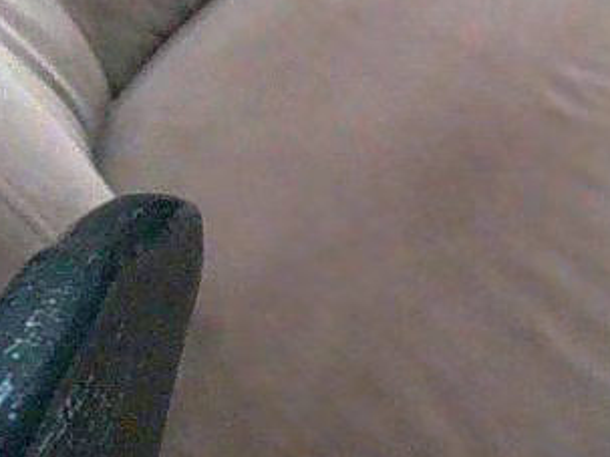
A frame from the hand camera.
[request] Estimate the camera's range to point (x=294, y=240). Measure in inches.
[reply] It's 17.5 in away.
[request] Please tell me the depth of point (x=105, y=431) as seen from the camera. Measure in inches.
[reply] Around 2.9 in.
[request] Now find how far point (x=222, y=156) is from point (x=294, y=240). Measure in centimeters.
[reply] The distance is about 10.1 cm.
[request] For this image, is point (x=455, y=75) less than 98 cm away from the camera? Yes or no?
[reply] yes
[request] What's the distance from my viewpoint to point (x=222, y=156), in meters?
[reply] Around 0.519 m.
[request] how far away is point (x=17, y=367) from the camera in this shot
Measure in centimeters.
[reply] 6.6 cm, roughly.
